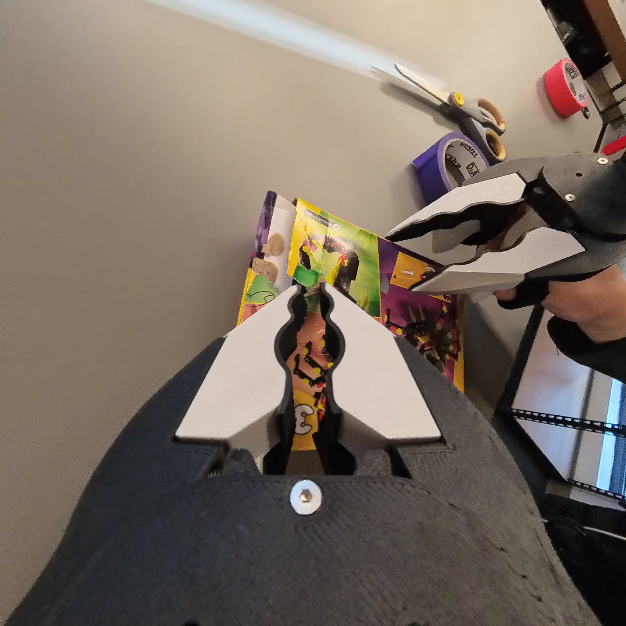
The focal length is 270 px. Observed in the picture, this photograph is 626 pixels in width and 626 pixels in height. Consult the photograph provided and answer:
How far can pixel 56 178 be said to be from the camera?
0.148 metres

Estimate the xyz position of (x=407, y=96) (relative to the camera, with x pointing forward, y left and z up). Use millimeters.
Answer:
(300, -107, 246)

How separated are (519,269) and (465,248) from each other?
156 millimetres

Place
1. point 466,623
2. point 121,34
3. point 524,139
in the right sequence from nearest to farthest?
point 466,623 → point 121,34 → point 524,139

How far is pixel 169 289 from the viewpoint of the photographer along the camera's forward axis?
0.164 meters

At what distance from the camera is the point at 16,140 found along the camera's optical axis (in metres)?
0.143

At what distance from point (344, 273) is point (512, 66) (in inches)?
21.78

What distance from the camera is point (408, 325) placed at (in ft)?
0.615

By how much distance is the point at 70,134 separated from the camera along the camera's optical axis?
6.05 inches

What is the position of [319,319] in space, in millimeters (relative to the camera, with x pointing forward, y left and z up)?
(159, -4, -4)

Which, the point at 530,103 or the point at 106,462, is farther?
the point at 530,103

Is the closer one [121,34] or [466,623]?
[466,623]

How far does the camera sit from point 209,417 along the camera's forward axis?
0.069 meters

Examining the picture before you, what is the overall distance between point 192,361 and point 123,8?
0.254 m

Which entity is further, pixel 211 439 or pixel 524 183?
pixel 524 183

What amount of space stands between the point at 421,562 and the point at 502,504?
22 mm

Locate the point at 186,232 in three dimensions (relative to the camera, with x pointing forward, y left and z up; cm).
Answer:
(17.4, 8.2, 5.3)

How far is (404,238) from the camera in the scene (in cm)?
19.6

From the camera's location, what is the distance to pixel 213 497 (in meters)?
0.051

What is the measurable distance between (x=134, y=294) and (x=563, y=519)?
544 millimetres

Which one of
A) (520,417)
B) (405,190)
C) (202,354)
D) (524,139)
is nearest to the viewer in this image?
(202,354)

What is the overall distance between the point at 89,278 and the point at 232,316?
0.079 metres

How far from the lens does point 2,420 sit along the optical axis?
0.125 meters
